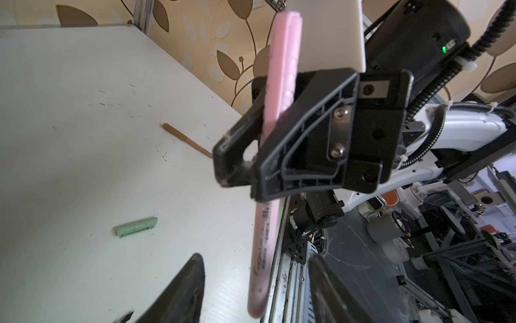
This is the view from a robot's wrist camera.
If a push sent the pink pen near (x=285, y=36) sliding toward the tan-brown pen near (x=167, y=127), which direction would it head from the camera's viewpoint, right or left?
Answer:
left
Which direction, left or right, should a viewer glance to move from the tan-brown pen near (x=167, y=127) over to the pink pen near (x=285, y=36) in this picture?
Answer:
right
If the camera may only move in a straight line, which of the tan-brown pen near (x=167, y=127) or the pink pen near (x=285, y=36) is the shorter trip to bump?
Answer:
the pink pen
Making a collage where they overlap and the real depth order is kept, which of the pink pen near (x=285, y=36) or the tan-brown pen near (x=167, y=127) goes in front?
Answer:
the pink pen
